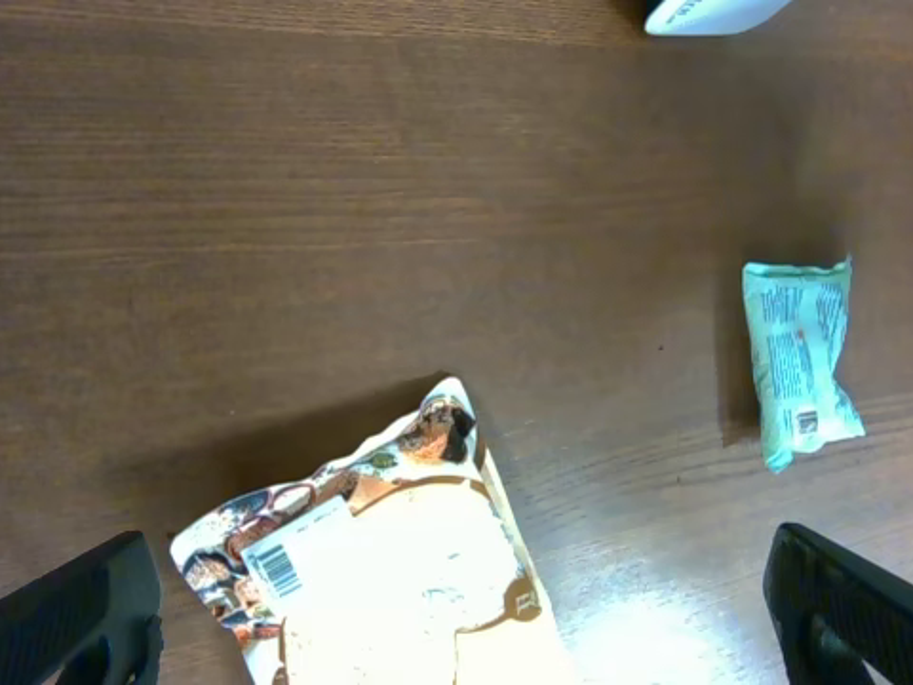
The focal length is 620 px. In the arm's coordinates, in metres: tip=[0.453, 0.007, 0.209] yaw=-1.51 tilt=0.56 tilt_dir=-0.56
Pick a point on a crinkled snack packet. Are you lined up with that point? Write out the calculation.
Crinkled snack packet: pixel (796, 295)
Going straight down, the gripper lands at: (310, 406)
Gap right in the picture ~ 0.288 m
Gap up in the picture ~ 0.063 m
Picture right, in the arm's axes = (cos(yaw), sin(yaw)) = (cos(-1.51), sin(-1.51)) = (0.061, -0.998)
Picture up, in the arm's axes = (-sin(yaw), cos(yaw)) = (0.998, 0.061)
Move = gap right * picture right + gap up * picture up = 0.288 * (0.061, -0.998) + 0.063 * (0.998, 0.061) = (0.080, -0.284) m
Target = tip + move = (0.453, 0.007) + (0.080, -0.284) = (0.533, -0.277) m
Distance to move = sqrt(0.080**2 + (-0.284)**2) = 0.295 m
Lined up (within 0.02 m)? 0.295 >= 0.02, so no
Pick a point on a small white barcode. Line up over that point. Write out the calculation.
Small white barcode: pixel (276, 562)
Going straight down, the gripper lands at: (310, 406)
Gap right in the picture ~ -0.017 m
Gap up in the picture ~ -0.065 m
Picture right, in the arm's axes = (cos(yaw), sin(yaw)) = (cos(-1.51), sin(-1.51)) = (0.061, -0.998)
Picture up, in the arm's axes = (-sin(yaw), cos(yaw)) = (0.998, 0.061)
Move = gap right * picture right + gap up * picture up = -0.017 * (0.061, -0.998) + (-0.065) * (0.998, 0.061) = (-0.066, 0.013) m
Target = tip + move = (0.453, 0.007) + (-0.066, 0.013) = (0.387, 0.020) m
Distance to move = sqrt((-0.066)**2 + 0.013**2) = 0.067 m
Already lined up (within 0.02 m)? 0.067 >= 0.02, so no
